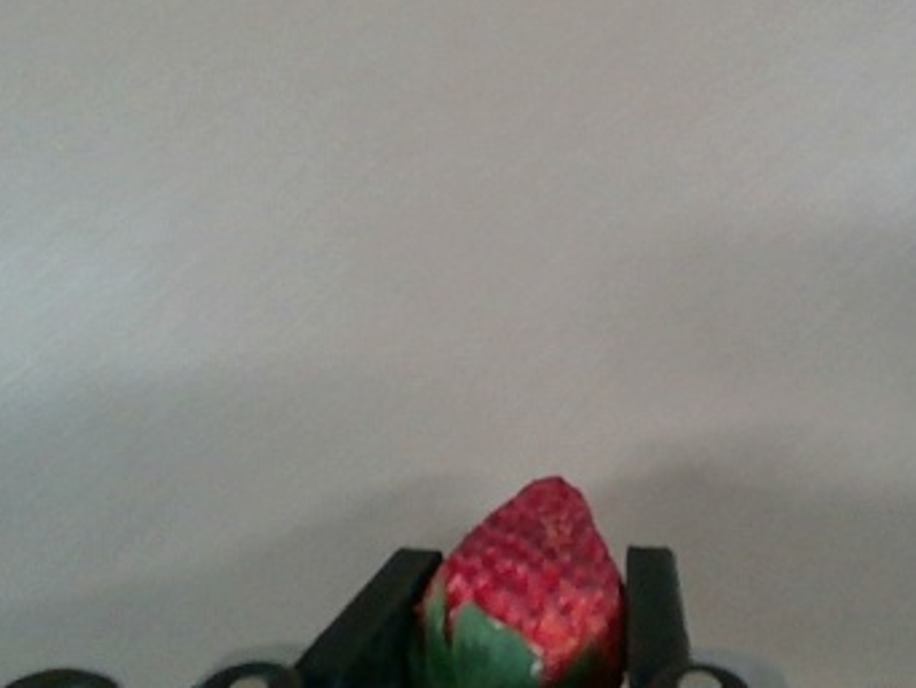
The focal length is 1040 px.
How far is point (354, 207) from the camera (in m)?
0.21
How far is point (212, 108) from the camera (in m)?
0.21
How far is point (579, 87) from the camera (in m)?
0.21
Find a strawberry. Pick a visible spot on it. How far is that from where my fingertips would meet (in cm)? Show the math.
Where the fingertips would meet: pixel (524, 644), depth ≈ 16.4 cm
Strawberry: pixel (518, 641), depth ≈ 13.7 cm
Ahead = object depth − fingertip depth = 13.7 − 16.4 = -2.7 cm
Right of the fingertips ≈ 0.1 cm
Down from the fingertips ≈ -1.1 cm
Distance = √(ahead² + right² + down²) = √((-2.7)² + 0.1² + (-1.1)²) = 2.9 cm
